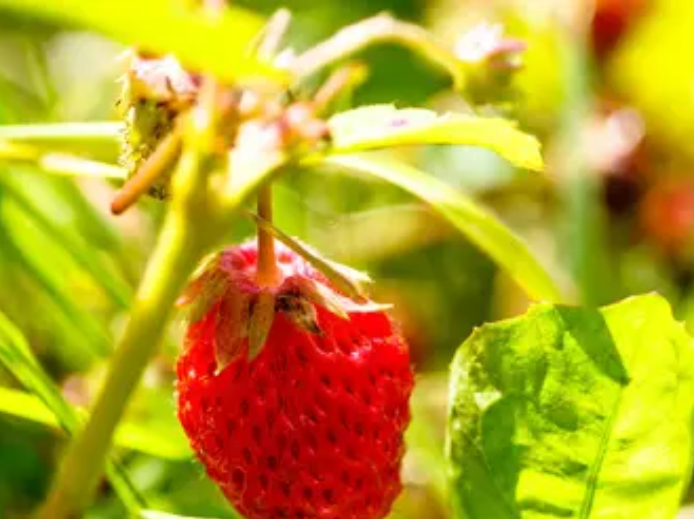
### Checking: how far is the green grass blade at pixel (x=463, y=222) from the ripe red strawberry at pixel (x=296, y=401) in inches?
0.7 inches

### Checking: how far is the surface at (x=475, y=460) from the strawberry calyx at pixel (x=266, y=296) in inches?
0.7 inches

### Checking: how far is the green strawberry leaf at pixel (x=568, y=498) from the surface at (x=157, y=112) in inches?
1.4 inches

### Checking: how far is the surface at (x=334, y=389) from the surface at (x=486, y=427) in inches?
0.4 inches

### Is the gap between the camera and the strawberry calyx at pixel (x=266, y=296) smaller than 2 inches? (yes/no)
no

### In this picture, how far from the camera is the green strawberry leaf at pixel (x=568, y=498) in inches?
5.7 inches

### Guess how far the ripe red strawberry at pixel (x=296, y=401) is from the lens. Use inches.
5.5 inches

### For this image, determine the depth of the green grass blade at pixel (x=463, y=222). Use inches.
5.8 inches

